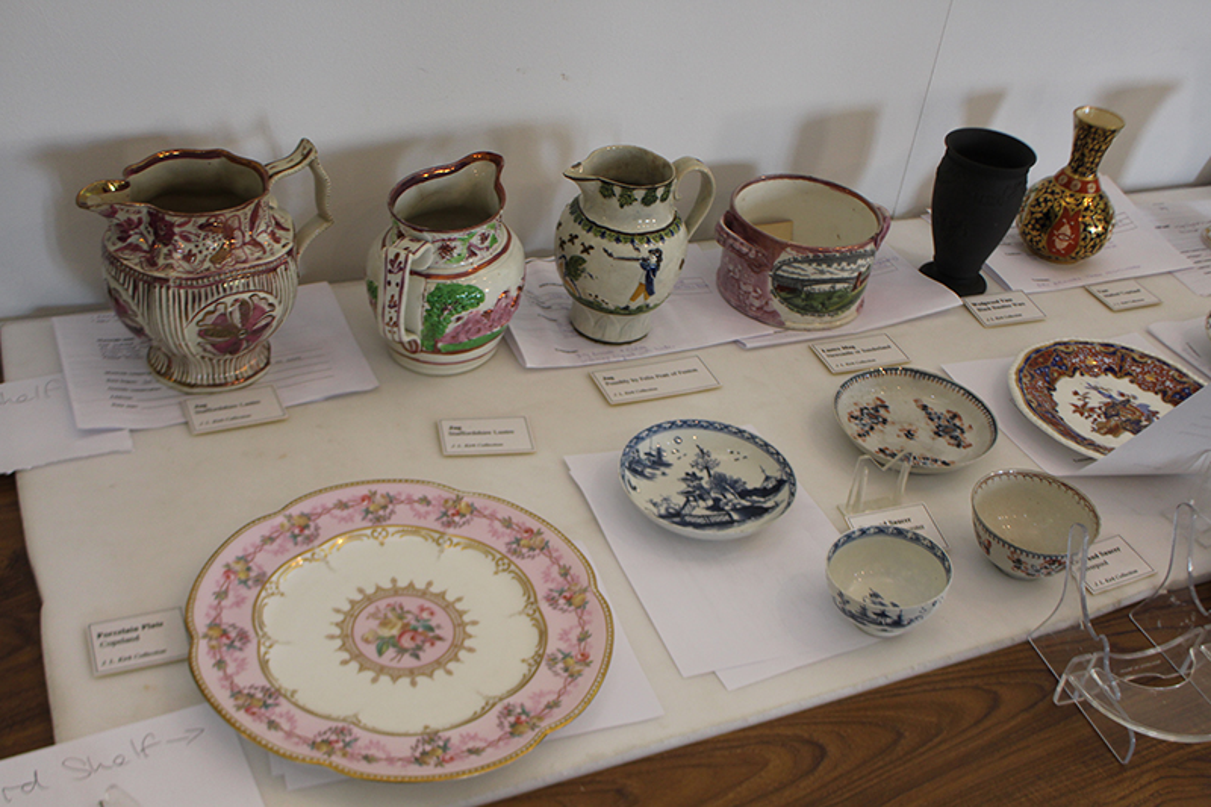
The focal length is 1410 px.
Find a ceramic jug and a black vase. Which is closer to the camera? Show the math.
Ceramic jug: at (203, 261), depth ≈ 86.6 cm
Black vase: at (975, 203), depth ≈ 108.9 cm
Depths: 86.6 < 108.9
Answer: ceramic jug
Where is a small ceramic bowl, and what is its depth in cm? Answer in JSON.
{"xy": [706, 479], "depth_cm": 91.5}
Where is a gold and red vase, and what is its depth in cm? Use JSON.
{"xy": [1074, 196], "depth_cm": 117.6}
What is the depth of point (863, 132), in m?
1.192
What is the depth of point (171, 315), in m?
0.874
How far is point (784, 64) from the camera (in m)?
1.110
